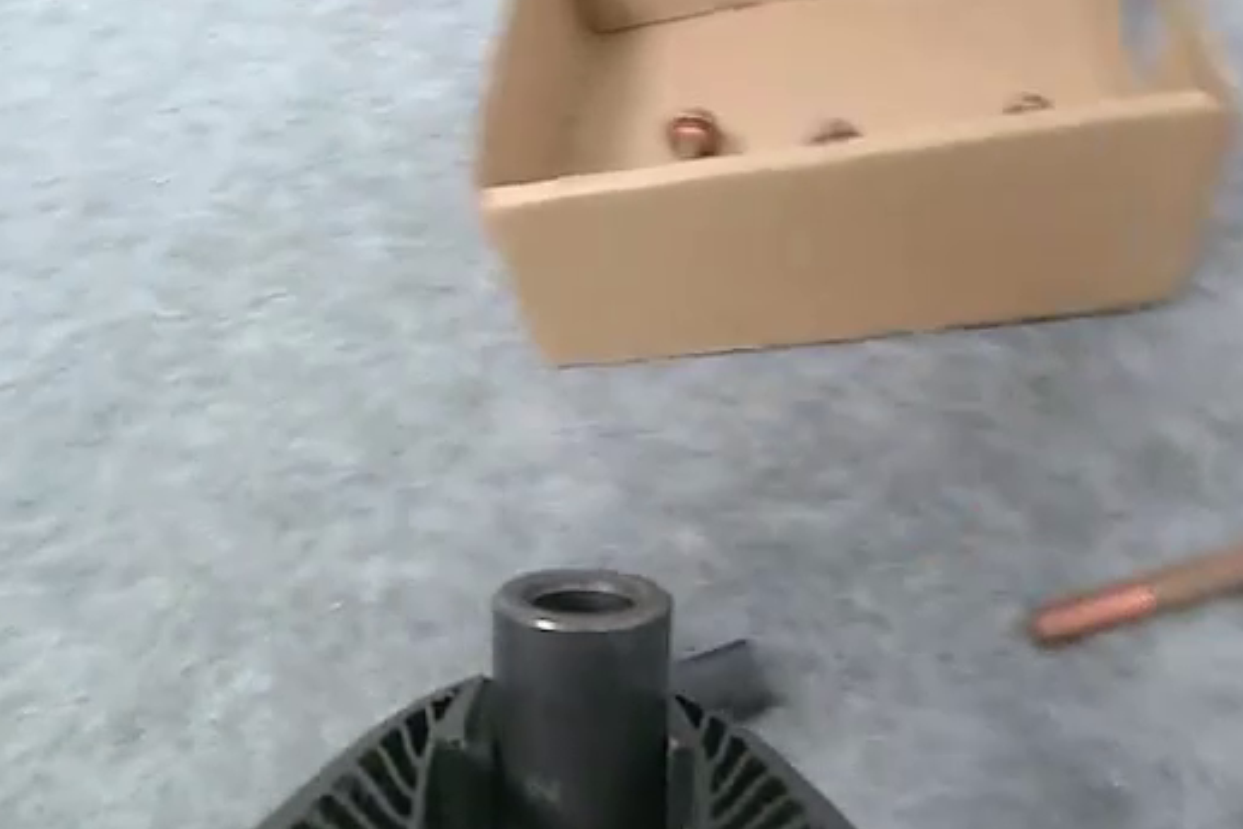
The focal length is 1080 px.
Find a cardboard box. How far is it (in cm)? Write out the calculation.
Pixel: (967, 210)
Edges: (479, 160), (1220, 160)
Size in pixels = 1220 - 479 = 741 px
Real size ≈ 19.7 cm
Distance = focal length × real size / size in pixels = 1080 × 19.7 / 741 = 28.7 cm
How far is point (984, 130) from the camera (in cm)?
26.6
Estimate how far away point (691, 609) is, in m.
0.288
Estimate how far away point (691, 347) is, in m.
0.334
